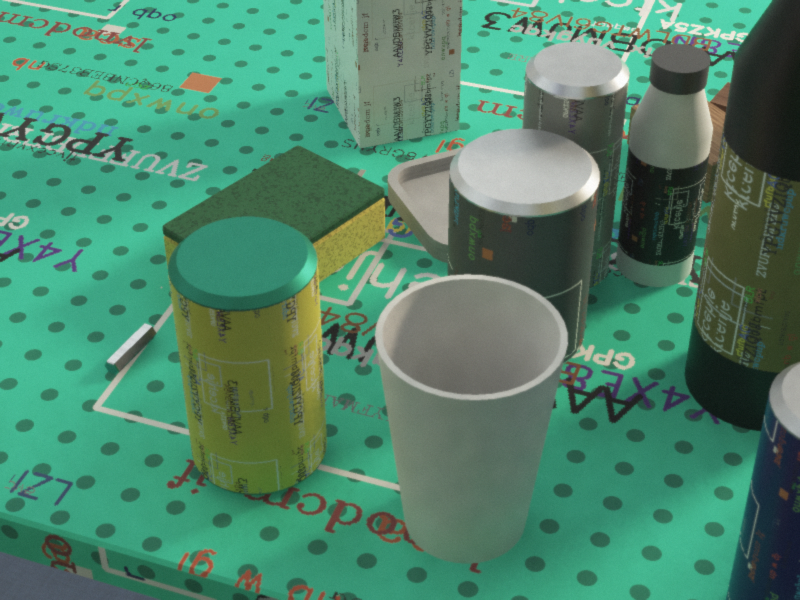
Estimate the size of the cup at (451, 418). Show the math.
Actual size: about 13.0 cm
Endpoints: (421, 548), (485, 276)
Size in pixels = sqrt((485 - 421)^2 + (548 - 276)^2) = 279 px
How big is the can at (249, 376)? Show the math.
Actual size: about 13.3 cm
Endpoints: (239, 217), (258, 494)
Size in pixels = sqrt((258 - 239)^2 + (494 - 217)^2) = 278 px
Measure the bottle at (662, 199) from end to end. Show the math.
Actual size: about 13.9 cm
Endpoints: (652, 286), (682, 44)
Size in pixels = sqrt((682 - 652)^2 + (286 - 44)^2) = 244 px
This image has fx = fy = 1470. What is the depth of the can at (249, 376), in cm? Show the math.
Depth = focal length * actual size / size in pixels = 1470 * 13.3 / 278 = 70.3 cm
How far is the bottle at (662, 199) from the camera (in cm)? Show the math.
Depth = focal length * actual size / size in pixels = 1470 * 13.9 / 244 = 83.7 cm
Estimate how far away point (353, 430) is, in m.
0.735
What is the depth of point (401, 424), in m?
0.620
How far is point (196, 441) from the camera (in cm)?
69.3
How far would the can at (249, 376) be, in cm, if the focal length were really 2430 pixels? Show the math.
Depth = focal length * actual size / size in pixels = 2430 * 13.3 / 278 = 116.3 cm
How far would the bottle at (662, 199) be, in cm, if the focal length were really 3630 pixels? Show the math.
Depth = focal length * actual size / size in pixels = 3630 * 13.9 / 244 = 206.8 cm
